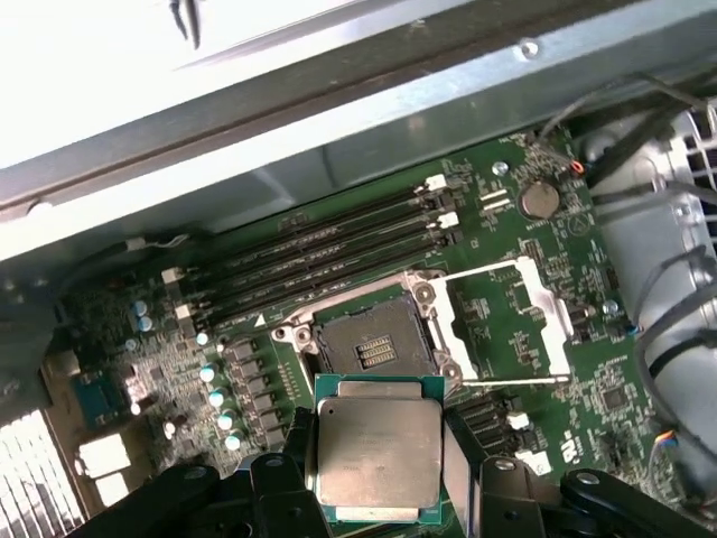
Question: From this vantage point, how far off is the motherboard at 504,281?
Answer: around 9.9 in

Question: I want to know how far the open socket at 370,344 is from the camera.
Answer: around 9.9 in

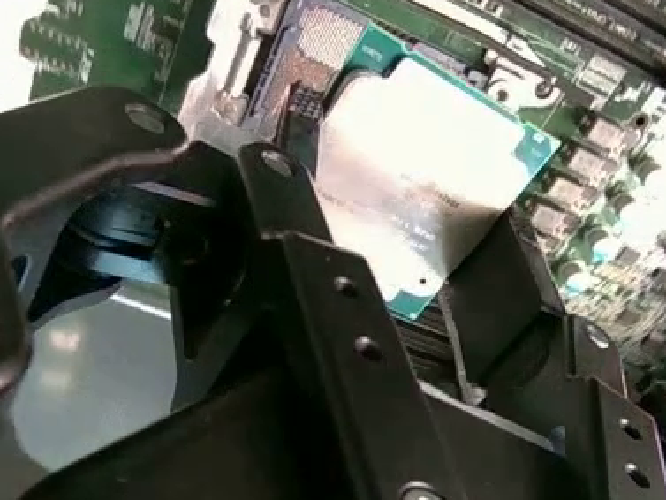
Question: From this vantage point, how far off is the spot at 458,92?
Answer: around 5.7 in

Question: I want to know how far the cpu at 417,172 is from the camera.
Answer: around 6.0 in

